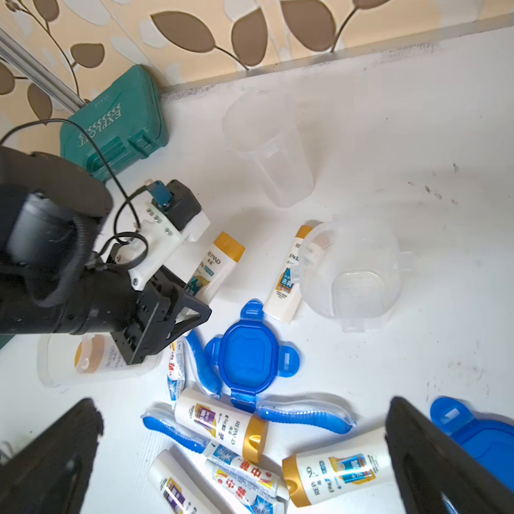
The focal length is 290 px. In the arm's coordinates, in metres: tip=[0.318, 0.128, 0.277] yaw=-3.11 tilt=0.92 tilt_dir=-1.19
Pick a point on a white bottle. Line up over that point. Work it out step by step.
White bottle: at (351, 464)
Spot straight below the gripper: (337, 387)
Offset right in the picture ≈ 0.008 m
Offset up in the picture ≈ -0.064 m
Picture right, in the arm's axes = (cos(yaw), sin(yaw)) = (cos(-3.11), sin(-3.11)) = (-1.000, -0.032)
Picture up, in the arm's axes = (-sin(yaw), cos(yaw)) = (0.032, -1.000)
Move = offset right * picture right + offset up * picture up = 0.008 * (-1.000, -0.032) + (-0.064) * (0.032, -1.000) = (-0.010, 0.064) m
New position = tip + move = (0.318, 0.128) + (-0.010, 0.064) = (0.308, 0.192) m
Distance to move = sqrt((-0.010)^2 + 0.064^2) = 0.065 m
Lined up before the move (within 0.02 m)? 0.065 >= 0.02, so no
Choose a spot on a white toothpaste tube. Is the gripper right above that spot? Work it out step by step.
White toothpaste tube: at (286, 297)
Spot straight below the gripper: (337, 387)
Offset right in the picture ≈ -0.050 m
Offset up in the picture ≈ 0.099 m
Picture right, in the arm's axes = (cos(yaw), sin(yaw)) = (cos(-3.11), sin(-3.11)) = (-1.000, -0.032)
Picture up, in the arm's axes = (-sin(yaw), cos(yaw)) = (0.032, -1.000)
Move = offset right * picture right + offset up * picture up = -0.050 * (-1.000, -0.032) + 0.099 * (0.032, -1.000) = (0.053, -0.097) m
New position = tip + move = (0.318, 0.128) + (0.053, -0.097) = (0.371, 0.031) m
Distance to move = sqrt(0.053^2 + (-0.097)^2) = 0.111 m
Lined up (within 0.02 m)? 0.111 >= 0.02, so no
